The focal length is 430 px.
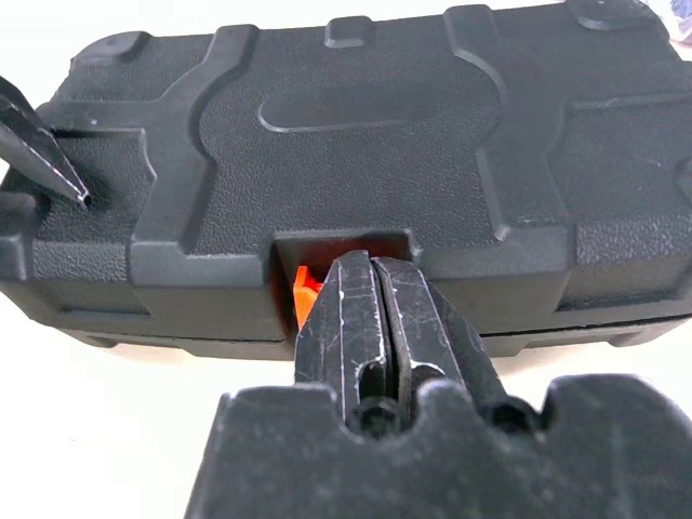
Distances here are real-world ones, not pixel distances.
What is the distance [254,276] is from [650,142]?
114mm

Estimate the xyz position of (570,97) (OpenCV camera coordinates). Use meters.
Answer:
(0.070, -0.049, 0.130)

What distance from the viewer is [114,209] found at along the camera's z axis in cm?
11.8

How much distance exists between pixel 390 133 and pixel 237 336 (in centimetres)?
7.6

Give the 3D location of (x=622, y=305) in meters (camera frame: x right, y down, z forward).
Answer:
(0.076, 0.013, 0.114)

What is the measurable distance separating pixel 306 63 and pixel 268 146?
45 millimetres

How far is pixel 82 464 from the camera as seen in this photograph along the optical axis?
0.134m

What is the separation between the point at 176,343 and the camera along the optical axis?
0.139 meters

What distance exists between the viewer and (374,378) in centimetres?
6.2

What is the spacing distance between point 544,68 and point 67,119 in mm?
160

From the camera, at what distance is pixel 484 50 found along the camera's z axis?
14.7 centimetres

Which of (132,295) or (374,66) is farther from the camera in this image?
(374,66)

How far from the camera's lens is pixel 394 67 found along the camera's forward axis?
0.476ft

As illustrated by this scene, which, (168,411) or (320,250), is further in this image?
(168,411)

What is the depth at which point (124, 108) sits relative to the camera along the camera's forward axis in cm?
14.3

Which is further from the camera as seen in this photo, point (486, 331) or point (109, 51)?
point (109, 51)

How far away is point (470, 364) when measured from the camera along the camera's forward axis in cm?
6.4

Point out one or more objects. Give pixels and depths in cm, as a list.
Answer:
- orange latch [305, 293]: 10.8 cm
